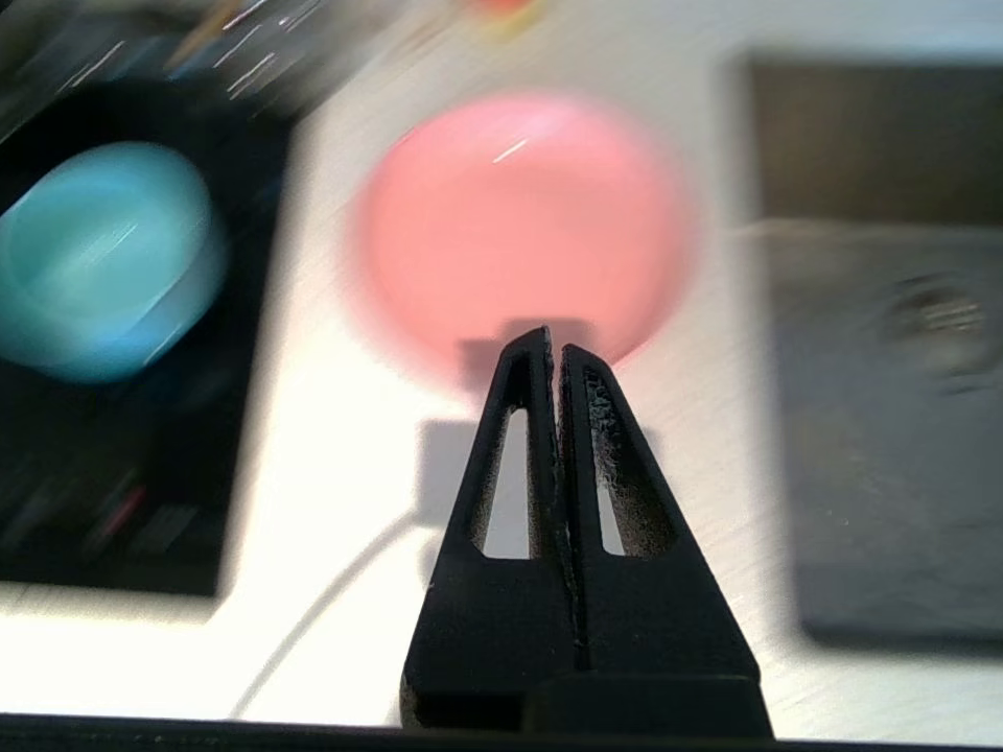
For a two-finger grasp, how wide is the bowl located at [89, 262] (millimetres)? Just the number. 115
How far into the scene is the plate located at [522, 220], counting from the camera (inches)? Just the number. 16.9
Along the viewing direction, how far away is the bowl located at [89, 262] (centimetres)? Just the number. 38.0
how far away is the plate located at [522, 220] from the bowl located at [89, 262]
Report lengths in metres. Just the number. 0.254
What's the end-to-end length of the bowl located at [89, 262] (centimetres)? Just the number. 16.7
